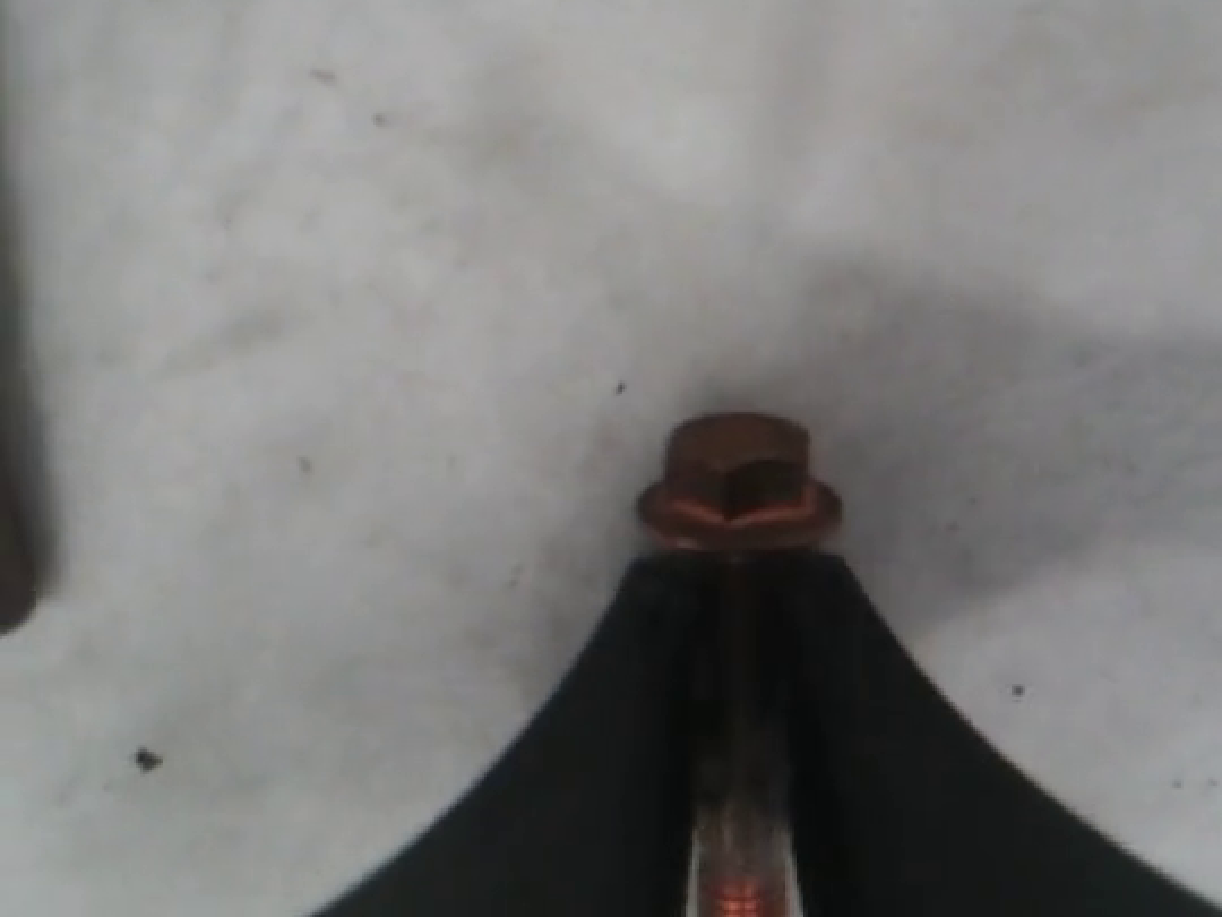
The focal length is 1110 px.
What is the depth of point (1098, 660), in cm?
12.4
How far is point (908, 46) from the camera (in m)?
0.111
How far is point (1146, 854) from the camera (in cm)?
12.8
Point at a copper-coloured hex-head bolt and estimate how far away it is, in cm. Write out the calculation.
Position in the image: (736, 492)
Edges: (659, 482), (822, 482)
Size in the image = 822 - 659 = 163 px
Actual size: about 1.6 cm
Distance = focal length * actual size / size in the image = 1110 * 1.6 / 163 = 10.9 cm
